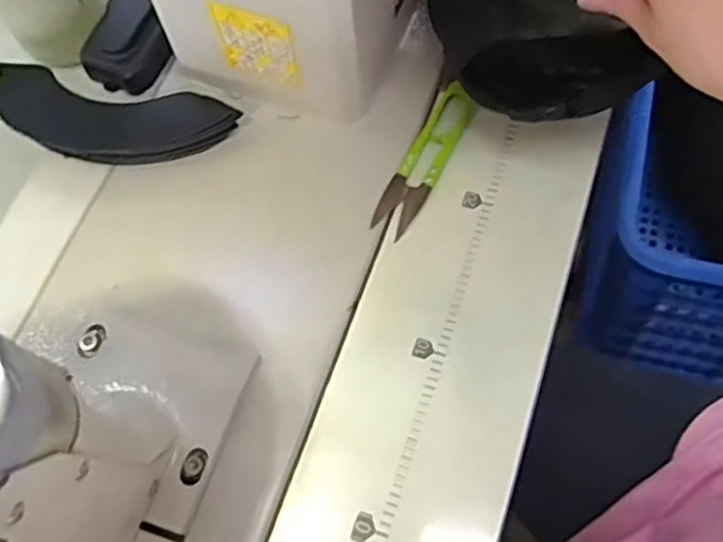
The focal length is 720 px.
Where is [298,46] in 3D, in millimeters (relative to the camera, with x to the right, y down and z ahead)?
(-36, -128, 407)

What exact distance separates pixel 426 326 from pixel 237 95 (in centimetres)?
20.3

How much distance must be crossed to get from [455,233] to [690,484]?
0.782ft

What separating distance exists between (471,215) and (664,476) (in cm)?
23.9

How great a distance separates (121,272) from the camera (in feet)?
1.447

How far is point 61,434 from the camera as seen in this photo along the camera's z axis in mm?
283

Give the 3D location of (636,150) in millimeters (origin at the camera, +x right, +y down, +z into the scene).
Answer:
(248, -108, 627)

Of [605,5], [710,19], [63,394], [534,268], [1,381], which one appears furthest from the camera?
[534,268]

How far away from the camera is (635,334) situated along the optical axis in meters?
0.746

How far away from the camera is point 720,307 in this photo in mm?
643

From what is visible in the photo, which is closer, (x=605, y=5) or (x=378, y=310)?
(x=605, y=5)

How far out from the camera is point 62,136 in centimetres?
47.4

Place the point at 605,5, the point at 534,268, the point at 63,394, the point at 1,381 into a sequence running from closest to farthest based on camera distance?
1. the point at 1,381
2. the point at 63,394
3. the point at 605,5
4. the point at 534,268

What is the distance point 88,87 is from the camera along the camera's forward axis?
1.636 ft

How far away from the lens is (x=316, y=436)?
406 mm

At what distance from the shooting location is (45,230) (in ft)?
1.503

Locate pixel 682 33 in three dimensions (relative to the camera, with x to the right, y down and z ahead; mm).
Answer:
(154, -114, 331)

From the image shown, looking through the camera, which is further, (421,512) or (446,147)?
(446,147)

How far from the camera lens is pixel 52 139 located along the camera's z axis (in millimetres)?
472

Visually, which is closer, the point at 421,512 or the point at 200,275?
the point at 421,512

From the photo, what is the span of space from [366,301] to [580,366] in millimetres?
210

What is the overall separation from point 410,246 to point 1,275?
0.244m

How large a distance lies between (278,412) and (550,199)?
204mm
